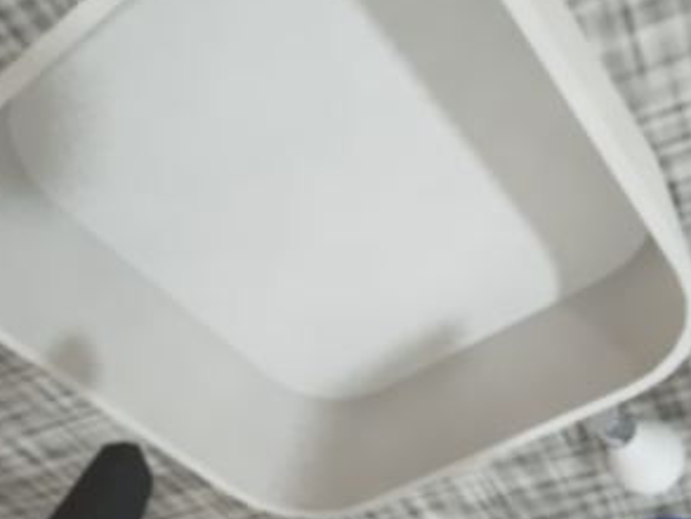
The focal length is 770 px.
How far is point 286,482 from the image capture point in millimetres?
240

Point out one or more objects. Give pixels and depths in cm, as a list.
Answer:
- bulb (640,449): 24.2 cm
- tray (317,182): 21.8 cm

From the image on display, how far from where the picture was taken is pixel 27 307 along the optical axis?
20.9 centimetres

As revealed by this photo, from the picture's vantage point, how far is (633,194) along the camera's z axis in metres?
0.153

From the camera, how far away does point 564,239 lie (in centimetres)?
21.7
